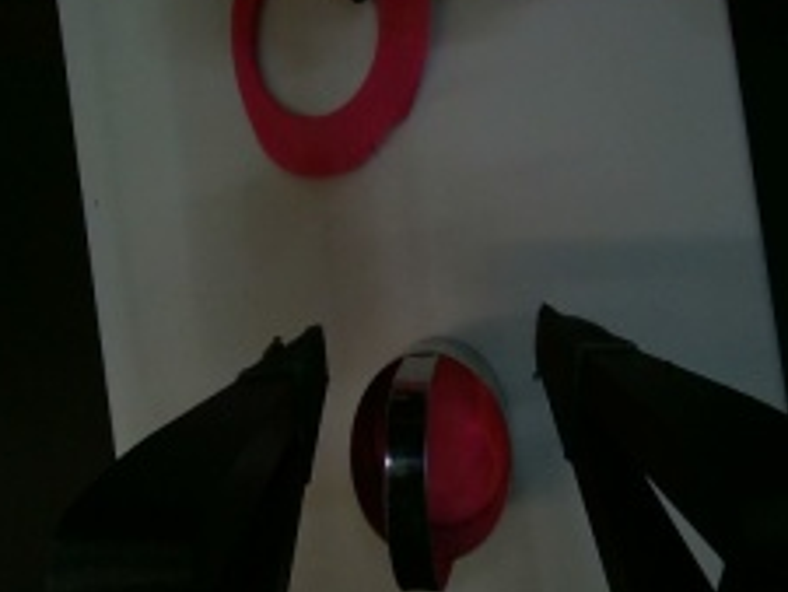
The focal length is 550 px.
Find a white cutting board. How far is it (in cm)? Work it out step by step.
Pixel: (572, 138)
Edges: (96, 267), (749, 183)
Apparent size = √((749 - 96)² + (267 - 183)²) = 658 px
Real size ≈ 24.2 cm
Distance = focal length × real size / apparent size = 550 × 24.2 / 658 = 20.2 cm
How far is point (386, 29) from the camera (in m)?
0.195
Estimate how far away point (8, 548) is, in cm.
23.5
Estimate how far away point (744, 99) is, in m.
0.175
